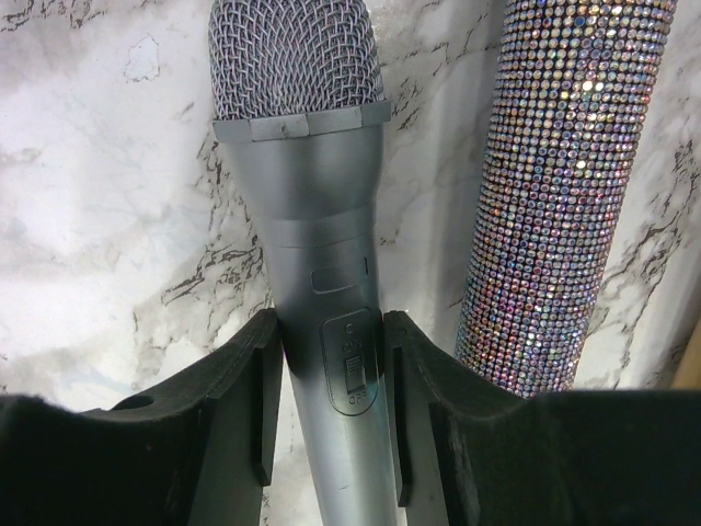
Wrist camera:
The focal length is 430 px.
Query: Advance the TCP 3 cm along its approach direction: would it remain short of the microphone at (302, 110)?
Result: No
